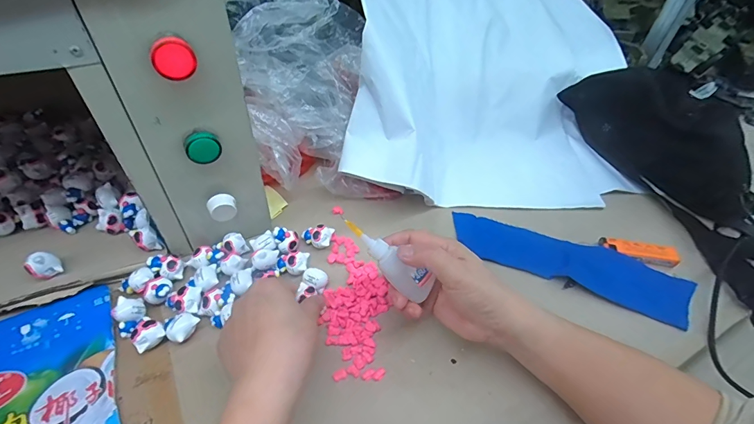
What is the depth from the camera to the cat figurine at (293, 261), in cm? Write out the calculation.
Edge pixels: (277, 263), (308, 263)
Actual span across the view ~ 3.2 cm
Apparent span = 308 - 277 = 31 px
Focal length ~ 390 px
Distance from the camera = focal length * actual span / apparent span = 390 * 3.2 / 31 = 40.3 cm
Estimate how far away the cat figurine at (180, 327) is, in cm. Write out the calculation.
Edge pixels: (165, 322), (198, 322)
Actual span across the view ~ 3.0 cm
Apparent span = 198 - 165 = 33 px
Distance from the camera = focal length * actual span / apparent span = 390 * 3.0 / 33 = 35.5 cm
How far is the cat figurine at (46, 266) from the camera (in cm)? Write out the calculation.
Edge pixels: (23, 266), (63, 266)
Actual span across the view ~ 3.6 cm
Apparent span = 63 - 23 = 40 px
Distance from the camera = focal length * actual span / apparent span = 390 * 3.6 / 40 = 35.1 cm
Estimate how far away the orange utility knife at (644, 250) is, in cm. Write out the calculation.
Edge pixels: (598, 244), (680, 258)
Actual span across the view ~ 9.5 cm
Apparent span = sqrt((680 - 598)**2 + (258 - 244)**2) = 83 px
Distance from the camera = focal length * actual span / apparent span = 390 * 9.5 / 83 = 44.6 cm
